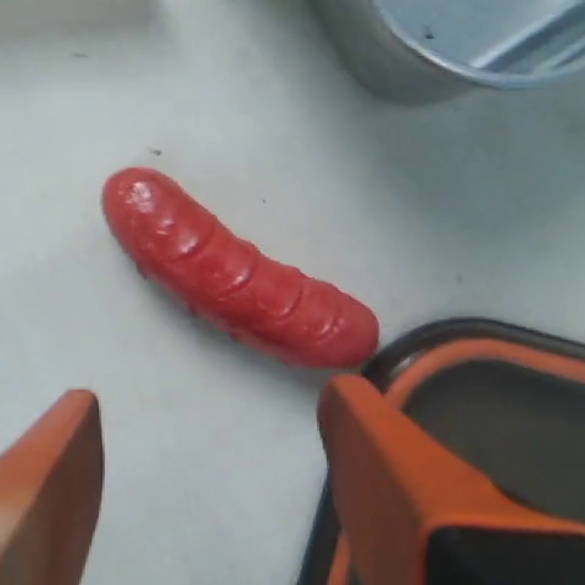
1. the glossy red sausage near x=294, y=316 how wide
Close to 3 cm.
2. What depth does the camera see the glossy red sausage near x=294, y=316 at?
18 cm or so.
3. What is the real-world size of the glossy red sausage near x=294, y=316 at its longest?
My estimate is 10 cm.
